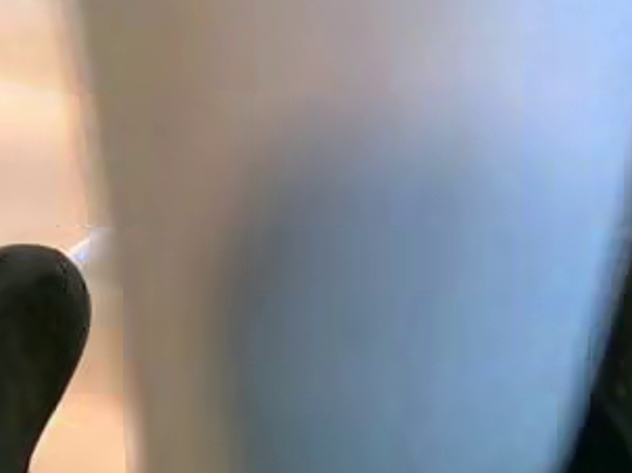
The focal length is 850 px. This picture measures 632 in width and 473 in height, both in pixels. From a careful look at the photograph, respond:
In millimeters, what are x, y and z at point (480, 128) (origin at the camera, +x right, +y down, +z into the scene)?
(10, -7, 54)

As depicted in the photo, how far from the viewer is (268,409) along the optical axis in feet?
0.209

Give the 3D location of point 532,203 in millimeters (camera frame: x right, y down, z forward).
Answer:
(15, -2, 58)

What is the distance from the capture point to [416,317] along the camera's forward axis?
0.060 metres

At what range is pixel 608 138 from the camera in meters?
0.062

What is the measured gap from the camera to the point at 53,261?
0.086 metres

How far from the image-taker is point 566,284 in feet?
0.214

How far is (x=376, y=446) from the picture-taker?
65 millimetres

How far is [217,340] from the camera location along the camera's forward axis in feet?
0.205

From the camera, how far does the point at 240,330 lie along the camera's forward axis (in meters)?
0.061

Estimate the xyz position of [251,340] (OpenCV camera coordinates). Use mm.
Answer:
(-5, 7, 61)

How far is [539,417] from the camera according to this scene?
0.234 feet
